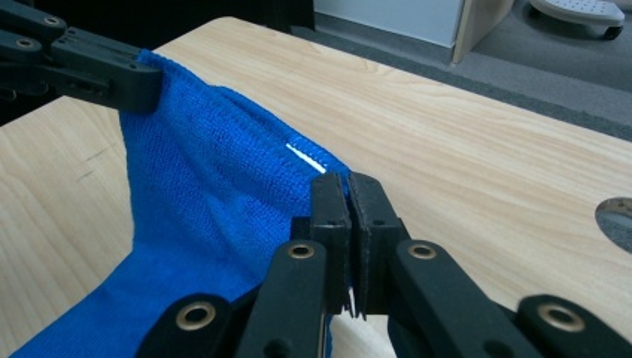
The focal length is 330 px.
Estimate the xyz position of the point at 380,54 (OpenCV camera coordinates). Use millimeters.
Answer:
(303, -575, 1498)

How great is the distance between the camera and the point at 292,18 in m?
1.54

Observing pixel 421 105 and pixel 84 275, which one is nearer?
pixel 84 275

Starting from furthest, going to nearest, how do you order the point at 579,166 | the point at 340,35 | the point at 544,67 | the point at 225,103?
the point at 340,35
the point at 544,67
the point at 579,166
the point at 225,103

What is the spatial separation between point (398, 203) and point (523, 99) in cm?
121.6

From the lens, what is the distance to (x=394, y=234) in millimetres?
72

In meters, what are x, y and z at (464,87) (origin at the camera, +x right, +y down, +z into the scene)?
(0.585, -0.359, 1.268)

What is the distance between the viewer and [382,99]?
329 millimetres

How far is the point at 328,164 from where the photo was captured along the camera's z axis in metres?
0.10

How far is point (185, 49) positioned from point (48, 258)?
12.39 inches

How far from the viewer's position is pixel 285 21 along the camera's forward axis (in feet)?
5.03

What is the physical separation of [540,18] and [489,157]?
1753 mm

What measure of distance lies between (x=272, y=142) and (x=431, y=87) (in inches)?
10.62

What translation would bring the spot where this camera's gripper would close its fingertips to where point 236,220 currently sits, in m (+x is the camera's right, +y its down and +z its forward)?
(-0.041, 0.010, 0.021)

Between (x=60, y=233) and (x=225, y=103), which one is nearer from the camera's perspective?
(x=225, y=103)

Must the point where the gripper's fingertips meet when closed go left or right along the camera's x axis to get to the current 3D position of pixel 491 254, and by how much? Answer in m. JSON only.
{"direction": "right", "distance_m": 0.106}

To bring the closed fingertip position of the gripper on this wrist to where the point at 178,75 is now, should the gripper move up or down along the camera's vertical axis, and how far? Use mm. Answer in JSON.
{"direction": "up", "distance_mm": 53}

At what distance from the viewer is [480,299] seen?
0.05 m

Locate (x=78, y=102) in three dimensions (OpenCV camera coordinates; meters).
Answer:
(-0.286, -0.092, 0.388)

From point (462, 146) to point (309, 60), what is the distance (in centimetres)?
21.4

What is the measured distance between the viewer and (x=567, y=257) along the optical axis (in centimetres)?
20.3

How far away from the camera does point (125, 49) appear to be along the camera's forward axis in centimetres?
14.8

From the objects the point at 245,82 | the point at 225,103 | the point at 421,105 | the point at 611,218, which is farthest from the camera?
the point at 245,82

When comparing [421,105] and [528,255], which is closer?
[528,255]

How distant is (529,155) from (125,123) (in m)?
0.29

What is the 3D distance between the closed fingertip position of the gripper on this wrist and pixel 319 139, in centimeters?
19.2

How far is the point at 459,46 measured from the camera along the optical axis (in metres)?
1.33
